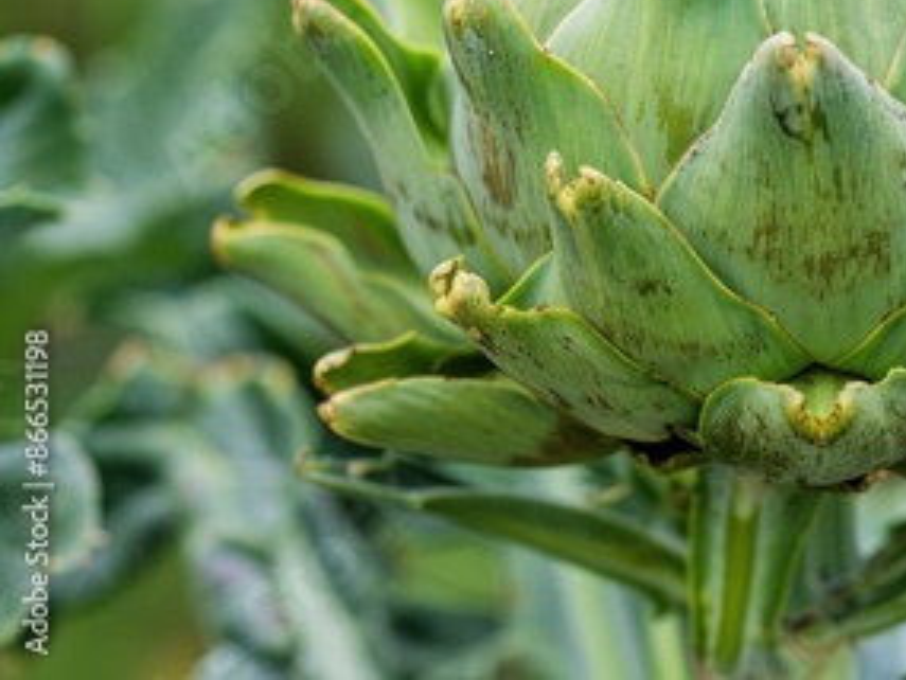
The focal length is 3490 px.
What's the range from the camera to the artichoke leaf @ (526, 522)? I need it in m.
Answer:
Approximately 0.40 m.
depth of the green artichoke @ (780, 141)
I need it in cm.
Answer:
Approximately 35 cm.
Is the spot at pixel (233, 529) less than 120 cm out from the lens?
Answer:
Yes.
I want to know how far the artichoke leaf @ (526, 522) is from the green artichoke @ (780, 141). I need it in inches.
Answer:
Approximately 3 in.
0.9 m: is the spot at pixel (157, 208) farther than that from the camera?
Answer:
No.
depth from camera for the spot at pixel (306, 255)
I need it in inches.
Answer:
Approximately 16 in.
